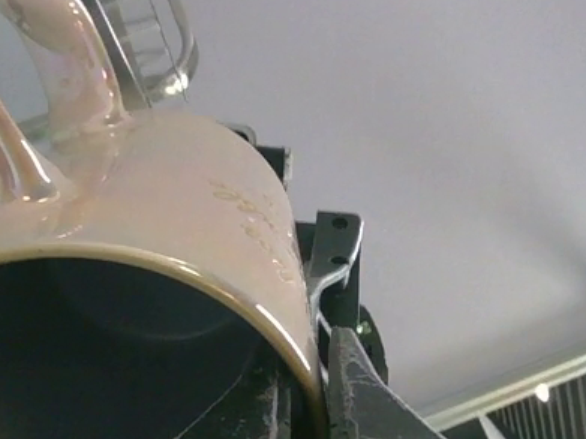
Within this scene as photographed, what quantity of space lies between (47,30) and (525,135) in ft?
2.470

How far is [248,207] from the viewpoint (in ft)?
0.437

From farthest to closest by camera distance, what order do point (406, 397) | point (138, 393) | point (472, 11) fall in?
point (406, 397)
point (472, 11)
point (138, 393)

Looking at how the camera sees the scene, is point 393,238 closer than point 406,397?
Yes

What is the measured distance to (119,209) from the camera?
0.375ft

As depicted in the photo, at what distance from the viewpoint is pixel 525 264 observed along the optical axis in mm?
858

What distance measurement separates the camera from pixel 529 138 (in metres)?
0.810

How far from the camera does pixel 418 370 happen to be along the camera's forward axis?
2.856 feet

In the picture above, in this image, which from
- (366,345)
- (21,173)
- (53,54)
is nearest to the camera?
(21,173)

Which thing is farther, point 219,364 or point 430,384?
point 430,384

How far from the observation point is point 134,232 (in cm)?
10.7

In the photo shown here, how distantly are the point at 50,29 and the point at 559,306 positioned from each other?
0.875 m

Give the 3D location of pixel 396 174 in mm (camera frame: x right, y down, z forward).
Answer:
(128, -54, 790)

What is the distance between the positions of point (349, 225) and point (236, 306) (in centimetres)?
19.5

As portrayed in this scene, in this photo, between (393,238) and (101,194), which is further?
(393,238)

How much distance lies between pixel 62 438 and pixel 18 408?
0.49 inches

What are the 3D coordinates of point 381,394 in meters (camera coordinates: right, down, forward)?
(0.014, 0.027, 0.098)

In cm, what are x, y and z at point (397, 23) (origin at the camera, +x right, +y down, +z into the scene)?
(12.0, -22.2, 74.2)

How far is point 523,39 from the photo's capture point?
0.773 m

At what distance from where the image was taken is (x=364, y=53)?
74.4 centimetres

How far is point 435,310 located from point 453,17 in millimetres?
370

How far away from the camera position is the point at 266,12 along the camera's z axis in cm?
71.5

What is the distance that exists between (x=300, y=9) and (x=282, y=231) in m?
0.624
